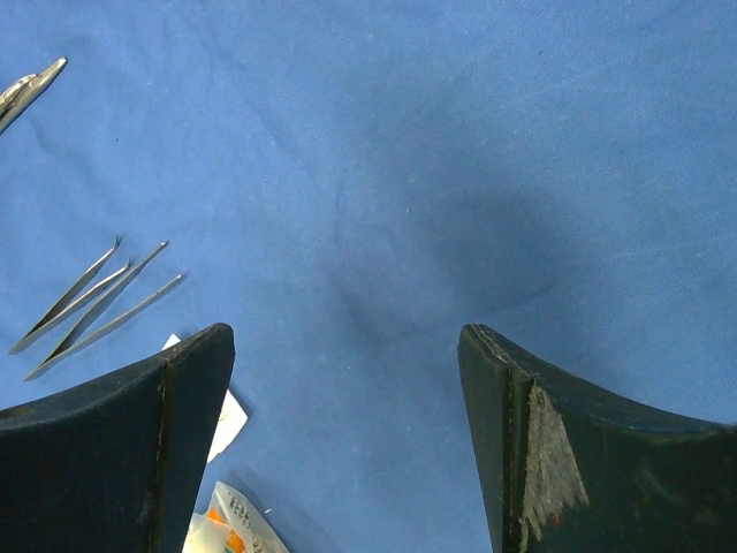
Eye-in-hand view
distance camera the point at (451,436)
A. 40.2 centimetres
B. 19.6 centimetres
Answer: B.
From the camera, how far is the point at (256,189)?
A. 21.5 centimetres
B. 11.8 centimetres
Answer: A.
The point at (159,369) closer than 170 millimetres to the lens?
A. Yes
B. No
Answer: A.
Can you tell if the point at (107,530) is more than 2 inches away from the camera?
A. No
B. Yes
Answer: B.
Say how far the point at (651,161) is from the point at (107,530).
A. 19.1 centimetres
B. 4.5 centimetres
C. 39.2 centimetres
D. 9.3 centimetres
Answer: A.
